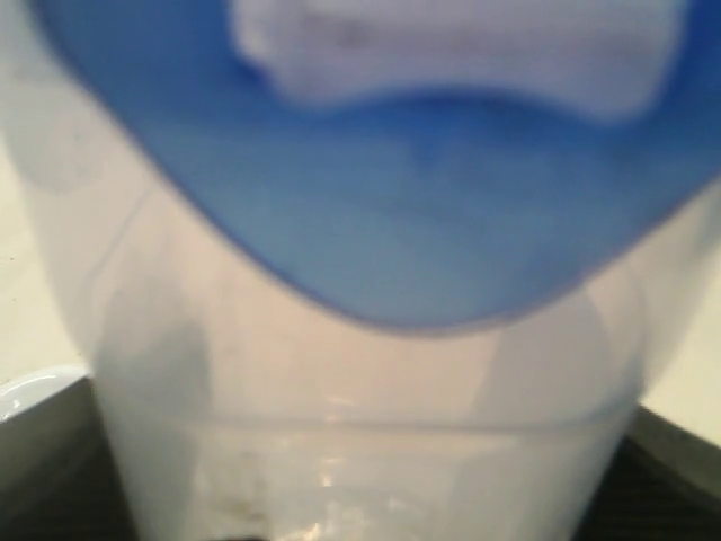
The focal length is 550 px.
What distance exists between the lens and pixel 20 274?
0.308m

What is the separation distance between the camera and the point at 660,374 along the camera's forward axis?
0.254 meters

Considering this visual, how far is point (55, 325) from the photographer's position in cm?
27.3

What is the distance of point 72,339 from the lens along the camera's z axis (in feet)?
0.865

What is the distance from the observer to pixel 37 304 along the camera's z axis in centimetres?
28.6

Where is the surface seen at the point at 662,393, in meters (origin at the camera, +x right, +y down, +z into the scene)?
(0.133, 0.065, 0.244)

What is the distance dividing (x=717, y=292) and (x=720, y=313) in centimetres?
1.8

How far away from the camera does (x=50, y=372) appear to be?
243 mm

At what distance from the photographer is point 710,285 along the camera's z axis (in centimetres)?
30.4

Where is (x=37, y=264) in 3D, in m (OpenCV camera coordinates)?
(-0.181, 0.011, 0.316)

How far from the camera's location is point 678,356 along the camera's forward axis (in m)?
0.263

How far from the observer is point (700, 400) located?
0.786ft

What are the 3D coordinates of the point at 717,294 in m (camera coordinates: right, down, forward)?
(0.192, 0.026, 0.300)
